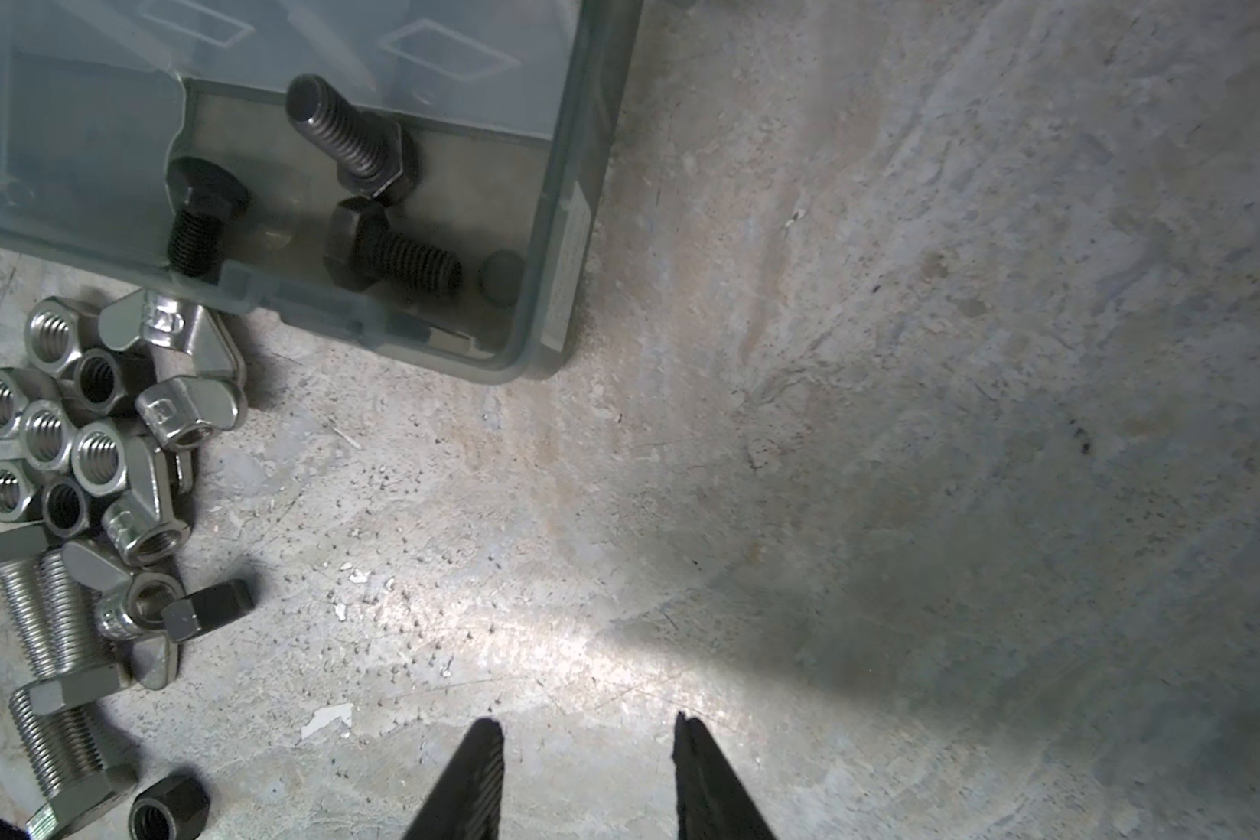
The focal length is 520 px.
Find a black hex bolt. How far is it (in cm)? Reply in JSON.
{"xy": [366, 253], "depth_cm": 14.1}
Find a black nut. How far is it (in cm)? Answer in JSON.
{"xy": [173, 805], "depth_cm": 17.5}
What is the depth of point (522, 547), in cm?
15.7
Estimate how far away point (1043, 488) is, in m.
0.13
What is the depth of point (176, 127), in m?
0.17
